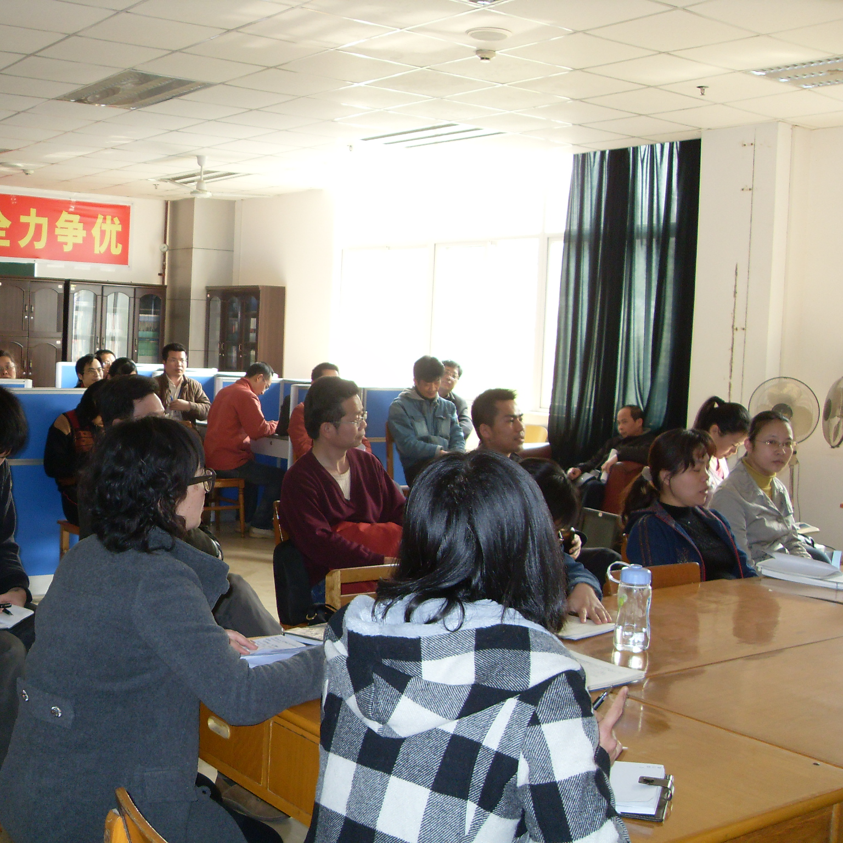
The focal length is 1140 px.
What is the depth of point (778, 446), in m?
4.149
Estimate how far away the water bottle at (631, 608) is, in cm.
254.0
